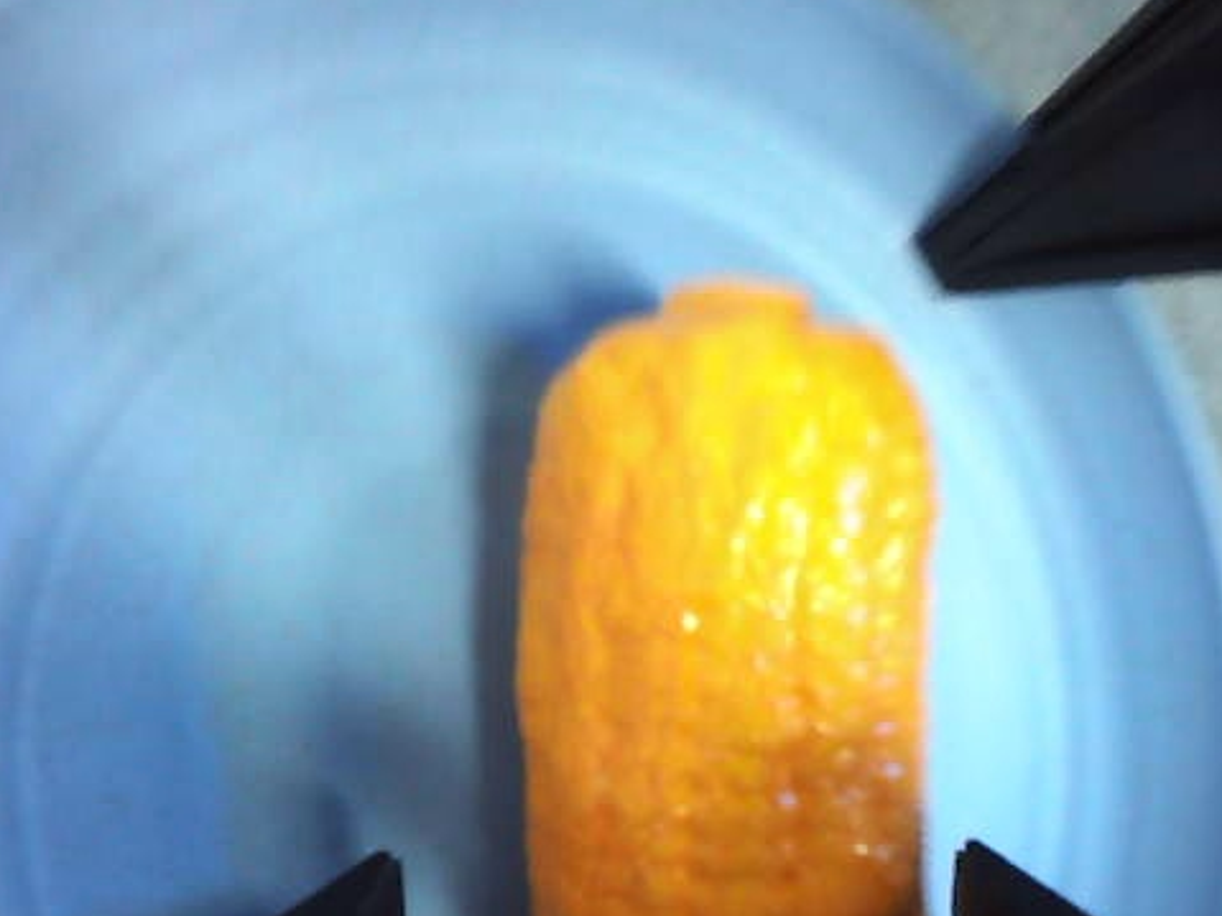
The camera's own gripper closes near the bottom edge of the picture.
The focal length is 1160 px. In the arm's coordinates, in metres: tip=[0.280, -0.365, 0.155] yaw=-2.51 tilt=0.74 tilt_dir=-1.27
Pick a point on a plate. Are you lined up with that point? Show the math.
Plate: at (230, 269)
Where the gripper would land if it went straight down: (691, 879)
Error right in the image ≈ -0.053 m
Error up in the image ≈ 0.068 m
Image right, in the arm's axes = (cos(yaw), sin(yaw)) = (cos(-2.51), sin(-2.51)) = (-0.807, -0.590)
Image up, in the arm's axes = (-sin(yaw), cos(yaw)) = (0.590, -0.807)
Move = error right * image right + error up * image up = -0.053 * (-0.807, -0.590) + 0.068 * (0.590, -0.807) = (0.083, -0.024) m
Target = tip + move = (0.280, -0.365) + (0.083, -0.024) = (0.363, -0.389) m
Length of the move = sqrt(0.083^2 + (-0.024)^2) = 0.086 m
Lined up (within 0.02 m)? 0.086 >= 0.02, so no
